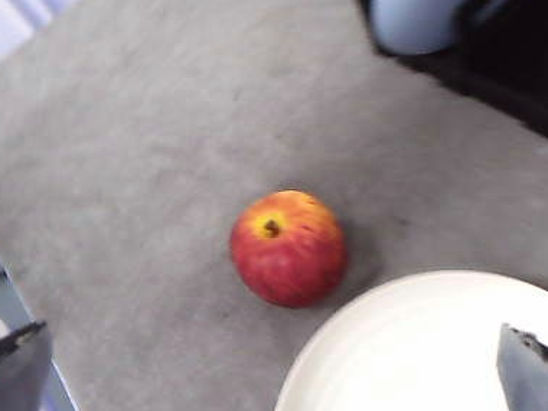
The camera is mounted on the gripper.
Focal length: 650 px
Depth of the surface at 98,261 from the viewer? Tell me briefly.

Seen from the camera, the surface at 98,261 lies at a depth of 53.5 cm.

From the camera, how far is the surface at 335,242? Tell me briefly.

The range from the camera to the surface at 335,242 is 40.8 cm.

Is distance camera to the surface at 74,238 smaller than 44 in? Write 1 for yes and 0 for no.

1

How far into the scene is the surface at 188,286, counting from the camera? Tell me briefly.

The camera is separated from the surface at 188,286 by 48.5 cm.

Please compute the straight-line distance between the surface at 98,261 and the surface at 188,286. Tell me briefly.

The surface at 98,261 and the surface at 188,286 are 9.5 cm apart.

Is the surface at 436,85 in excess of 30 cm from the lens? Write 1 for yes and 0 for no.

1

